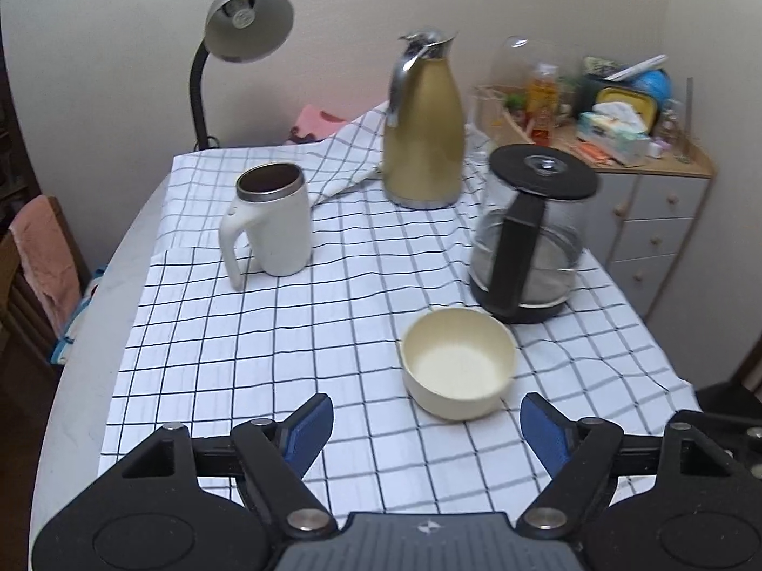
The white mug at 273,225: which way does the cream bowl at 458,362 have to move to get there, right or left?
Left
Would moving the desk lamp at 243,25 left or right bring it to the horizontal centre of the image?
Right
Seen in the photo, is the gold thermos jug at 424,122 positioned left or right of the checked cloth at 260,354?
Right
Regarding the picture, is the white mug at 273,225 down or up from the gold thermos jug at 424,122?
Down
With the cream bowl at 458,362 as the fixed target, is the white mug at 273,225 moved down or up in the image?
Down
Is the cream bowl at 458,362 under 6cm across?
No
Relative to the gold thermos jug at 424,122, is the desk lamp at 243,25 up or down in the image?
Up
